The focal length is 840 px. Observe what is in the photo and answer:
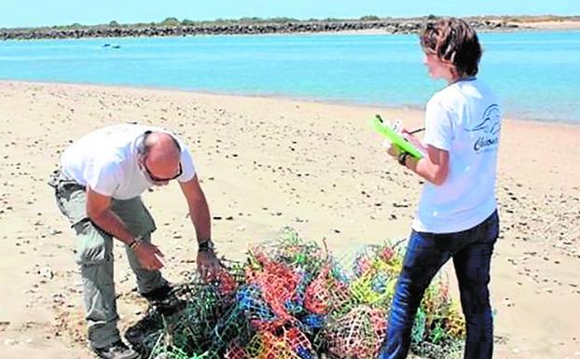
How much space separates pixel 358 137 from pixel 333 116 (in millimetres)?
3394

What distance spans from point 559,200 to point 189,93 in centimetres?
1560

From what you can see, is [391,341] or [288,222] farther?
[288,222]

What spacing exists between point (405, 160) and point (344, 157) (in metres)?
7.26

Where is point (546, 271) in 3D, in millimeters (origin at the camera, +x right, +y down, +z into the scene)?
(1879, 675, 6121)

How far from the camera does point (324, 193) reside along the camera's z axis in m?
8.48

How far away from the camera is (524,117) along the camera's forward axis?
56.2ft

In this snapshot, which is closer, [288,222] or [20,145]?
[288,222]

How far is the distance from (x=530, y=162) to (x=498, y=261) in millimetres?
5351

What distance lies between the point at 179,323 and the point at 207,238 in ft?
1.61

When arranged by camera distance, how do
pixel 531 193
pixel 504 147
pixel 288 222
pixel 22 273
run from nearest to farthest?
pixel 22 273 → pixel 288 222 → pixel 531 193 → pixel 504 147

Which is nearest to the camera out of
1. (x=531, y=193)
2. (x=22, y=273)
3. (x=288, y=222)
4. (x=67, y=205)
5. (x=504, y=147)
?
(x=67, y=205)

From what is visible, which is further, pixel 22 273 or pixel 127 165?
pixel 22 273

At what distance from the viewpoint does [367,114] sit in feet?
56.0

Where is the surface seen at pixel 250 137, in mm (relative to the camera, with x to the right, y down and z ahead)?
(-578, -612, 12211)

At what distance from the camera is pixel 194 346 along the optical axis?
4.18 metres

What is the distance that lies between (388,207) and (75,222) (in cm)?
418

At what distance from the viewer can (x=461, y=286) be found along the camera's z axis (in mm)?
3811

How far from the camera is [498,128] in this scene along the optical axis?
3574 mm

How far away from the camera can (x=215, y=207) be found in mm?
7727

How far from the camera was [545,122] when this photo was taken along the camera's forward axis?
16062mm

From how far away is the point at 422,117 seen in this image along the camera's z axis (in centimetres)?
1706

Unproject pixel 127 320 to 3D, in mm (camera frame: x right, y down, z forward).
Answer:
(-952, 824, 4895)
